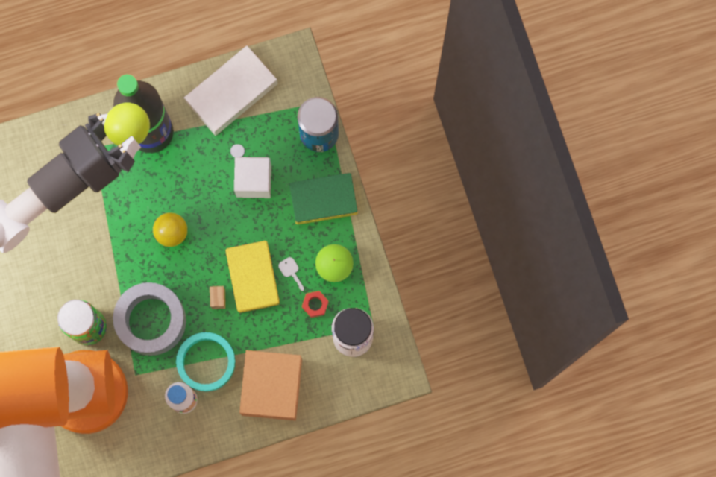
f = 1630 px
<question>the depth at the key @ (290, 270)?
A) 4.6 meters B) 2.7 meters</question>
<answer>B</answer>
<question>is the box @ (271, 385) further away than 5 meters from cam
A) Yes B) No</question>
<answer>B</answer>
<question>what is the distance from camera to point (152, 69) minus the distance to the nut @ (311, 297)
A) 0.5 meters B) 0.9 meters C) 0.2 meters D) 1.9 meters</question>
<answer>B</answer>
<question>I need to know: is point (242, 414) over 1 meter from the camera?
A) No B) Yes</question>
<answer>B</answer>
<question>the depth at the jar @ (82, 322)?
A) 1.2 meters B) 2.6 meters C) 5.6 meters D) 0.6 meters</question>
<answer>B</answer>
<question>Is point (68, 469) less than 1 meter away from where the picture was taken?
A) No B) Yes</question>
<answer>A</answer>
